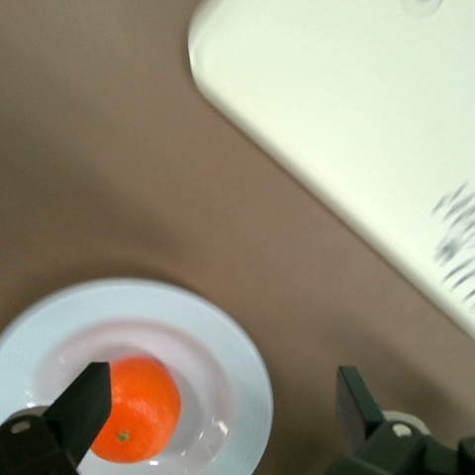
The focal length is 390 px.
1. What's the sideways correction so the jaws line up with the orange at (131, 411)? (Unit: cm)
left 7.0
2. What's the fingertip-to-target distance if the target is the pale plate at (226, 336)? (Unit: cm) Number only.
13.4
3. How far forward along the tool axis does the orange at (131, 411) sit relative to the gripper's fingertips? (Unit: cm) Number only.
9.1
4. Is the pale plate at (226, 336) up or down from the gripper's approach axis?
down
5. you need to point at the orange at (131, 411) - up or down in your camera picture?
down
